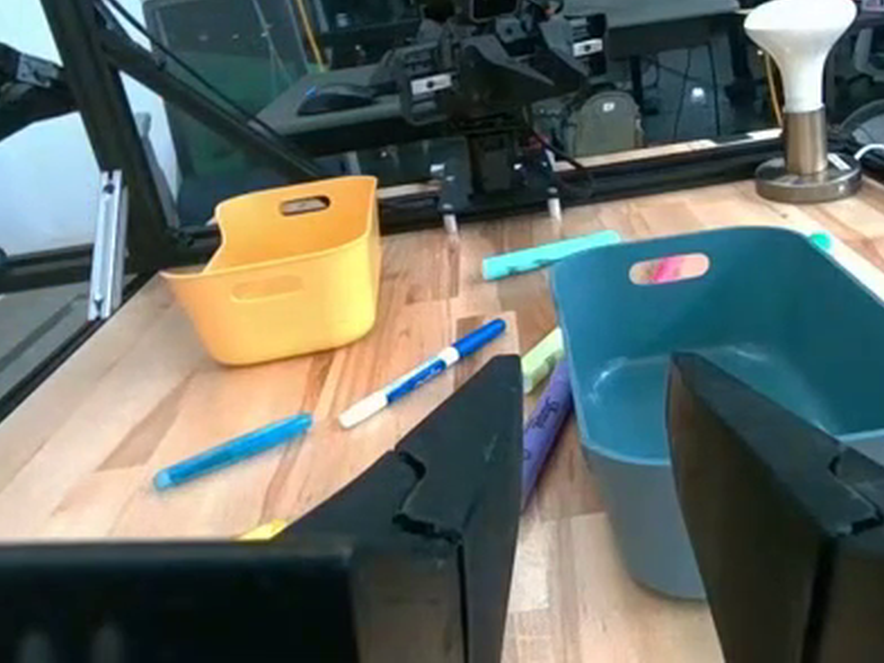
- Which side of the image, right or left, is nearer to the teal bin at column 772, row 314?
[A] right
[B] left
- A
- Turned upside down by a half turn, would the image show the teal bin at column 772, row 314 in its right half?
[A] no
[B] yes
- A
